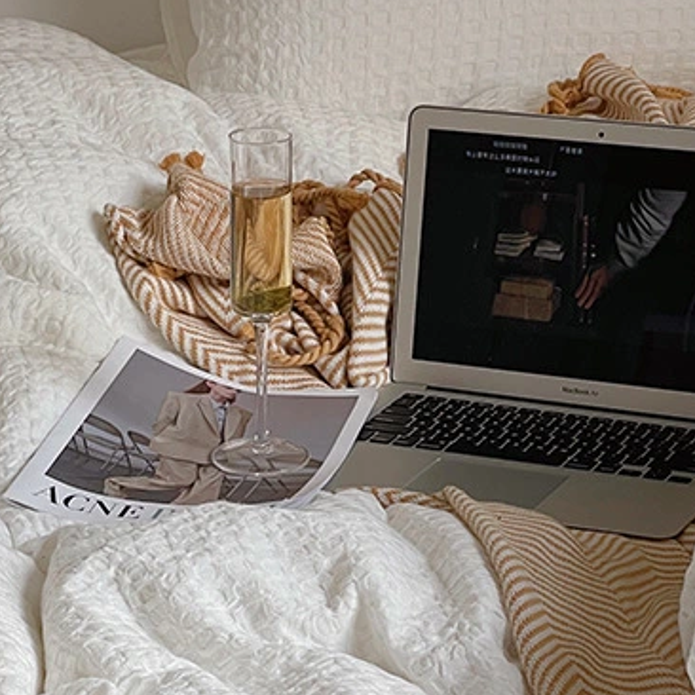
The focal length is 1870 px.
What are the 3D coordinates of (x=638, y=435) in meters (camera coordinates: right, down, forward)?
(0.22, 0.07, 1.39)

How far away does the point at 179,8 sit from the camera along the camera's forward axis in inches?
86.3

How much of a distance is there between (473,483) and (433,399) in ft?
0.54

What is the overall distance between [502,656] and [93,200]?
0.71 metres

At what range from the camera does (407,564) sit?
3.59ft

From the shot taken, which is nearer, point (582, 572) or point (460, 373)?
point (582, 572)

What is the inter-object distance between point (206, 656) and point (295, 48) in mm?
1041

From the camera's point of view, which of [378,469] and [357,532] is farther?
[378,469]

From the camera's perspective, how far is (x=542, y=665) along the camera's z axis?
3.26 feet

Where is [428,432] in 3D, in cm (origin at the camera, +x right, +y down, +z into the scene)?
(6, 6, 141)

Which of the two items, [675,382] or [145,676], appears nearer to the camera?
[145,676]

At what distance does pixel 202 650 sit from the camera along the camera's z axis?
1.01 meters

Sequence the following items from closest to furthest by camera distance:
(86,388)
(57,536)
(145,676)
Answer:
(145,676)
(57,536)
(86,388)

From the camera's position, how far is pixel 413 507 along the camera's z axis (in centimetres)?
120

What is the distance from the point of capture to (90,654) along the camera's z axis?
3.27 ft

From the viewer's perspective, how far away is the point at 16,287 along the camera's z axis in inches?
57.8

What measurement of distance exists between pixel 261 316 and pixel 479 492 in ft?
0.70

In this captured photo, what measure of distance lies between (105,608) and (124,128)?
2.57 feet

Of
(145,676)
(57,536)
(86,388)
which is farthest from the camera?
(86,388)

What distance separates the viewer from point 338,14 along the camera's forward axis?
6.35ft

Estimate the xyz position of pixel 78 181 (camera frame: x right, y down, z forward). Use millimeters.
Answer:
(-226, -139, 1589)

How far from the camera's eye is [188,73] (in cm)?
201

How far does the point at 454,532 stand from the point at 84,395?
1.21ft
